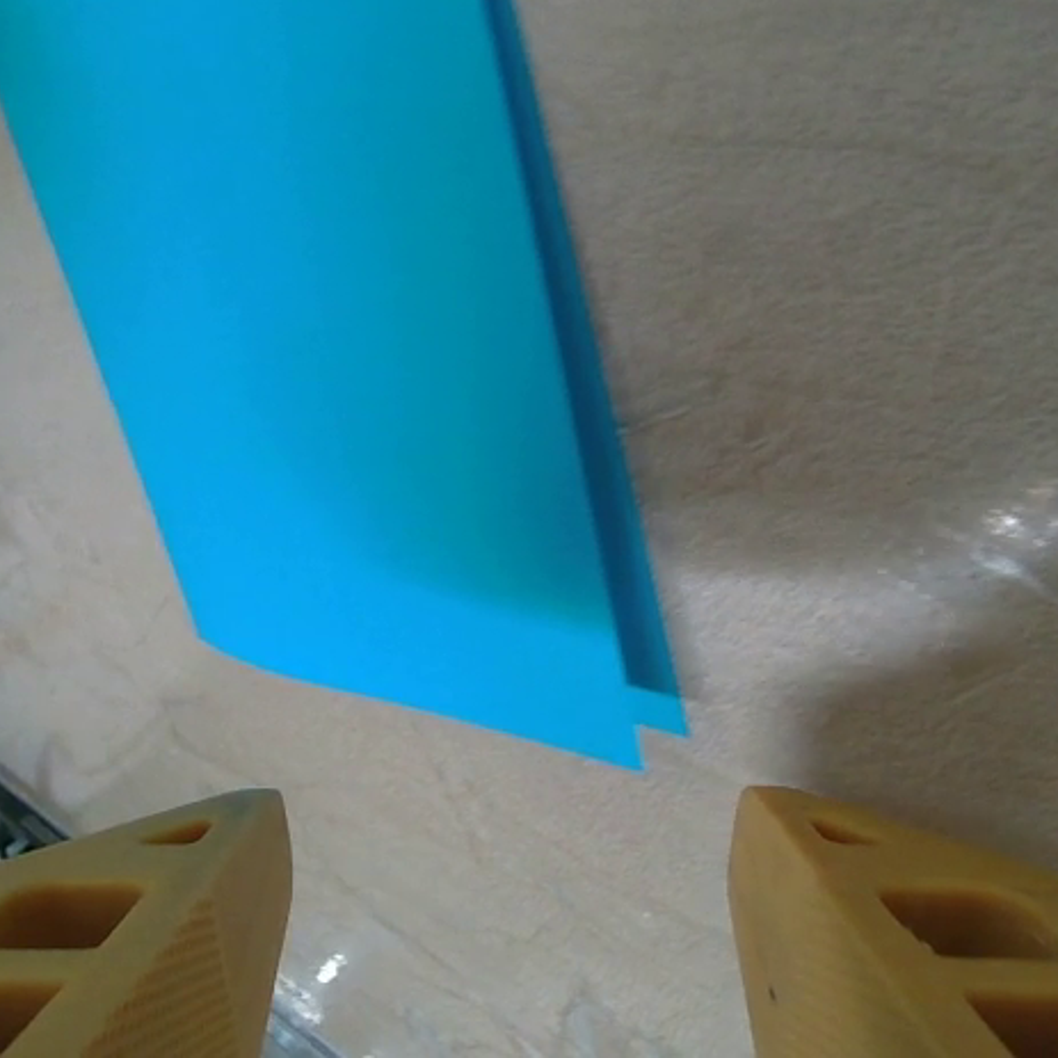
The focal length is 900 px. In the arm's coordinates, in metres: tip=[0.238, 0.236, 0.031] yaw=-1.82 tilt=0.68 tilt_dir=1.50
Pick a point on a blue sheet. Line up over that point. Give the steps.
Blue sheet: pixel (291, 167)
Spot straight below the gripper: (629, 706)
Gap right in the image ≈ -0.048 m
Gap up in the image ≈ 0.056 m
Image right, in the arm's axes = (cos(yaw), sin(yaw)) = (cos(-1.82), sin(-1.82)) = (-0.247, -0.969)
Image up, in the arm's axes = (-sin(yaw), cos(yaw)) = (0.969, -0.247)
Move = gap right × image right + gap up × image up = -0.048 × (-0.247, -0.969) + 0.056 × (0.969, -0.247) = (0.066, 0.033) m
New position = tip + move = (0.238, 0.236) + (0.066, 0.033) = (0.304, 0.269) m
Length of the move = √(0.066² + 0.033²) = 0.074 m
Lined up before the move (within 0.02 m)? 0.074 ≥ 0.02, so no
